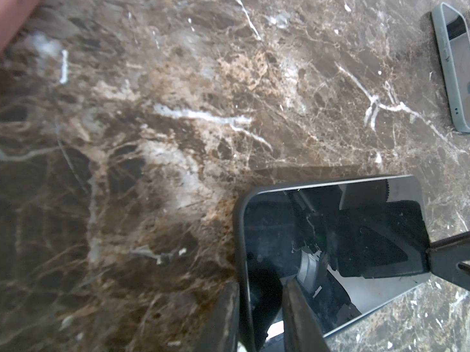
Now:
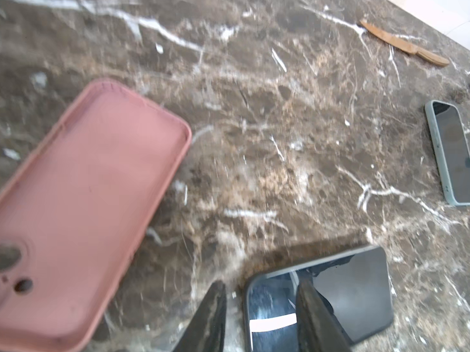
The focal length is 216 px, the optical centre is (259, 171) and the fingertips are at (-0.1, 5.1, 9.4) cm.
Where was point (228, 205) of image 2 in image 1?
[163, 96]
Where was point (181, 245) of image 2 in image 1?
[57, 162]
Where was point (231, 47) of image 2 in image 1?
out of view
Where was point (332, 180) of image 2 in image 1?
[332, 82]
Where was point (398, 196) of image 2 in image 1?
[408, 114]
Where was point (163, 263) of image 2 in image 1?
[11, 197]
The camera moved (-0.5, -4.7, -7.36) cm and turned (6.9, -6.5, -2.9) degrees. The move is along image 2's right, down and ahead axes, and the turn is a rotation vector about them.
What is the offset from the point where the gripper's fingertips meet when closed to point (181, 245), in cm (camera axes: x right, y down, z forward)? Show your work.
Same point in image 1: (57, 162)
Lens distortion: small
Without the rotation = (57, 162) rotated by (-6.9, 6.5, 2.9) degrees = (99, 179)
Parallax in x = 99 - 181 = -82 px
Pixels from centre = 99 - 259 = -160 px
Depth = (focal length * move right - pixels from centre * move ahead) / parallax = (216 * (-0.5) - (-160) * (-7.36)) / (-82) = (-108 - 1177.6) / (-82) = -1285.6 / (-82) = 15.7 cm
Right of the camera ~ -5.7 cm
Down from the camera ~ 5.0 cm
Offset = (right, down, depth) - fingertips = (-5.7, 5.0, 15.7) - (-0.1, 5.1, 9.4) = (-5.6, -0.1, 6.3) cm
Between the fingers? no
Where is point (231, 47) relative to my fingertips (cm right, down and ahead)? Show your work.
Same point in image 1: out of view, so can't triangulate
Depth by eye ~ 21.2 cm
Right of the camera ~ -2.8 cm
Down from the camera ~ -11.5 cm
Offset = (right, down, depth) - fingertips = (-2.8, -11.5, 21.2) - (-0.1, 5.1, 9.4) = (-2.7, -16.6, 11.8) cm
Between the fingers? no
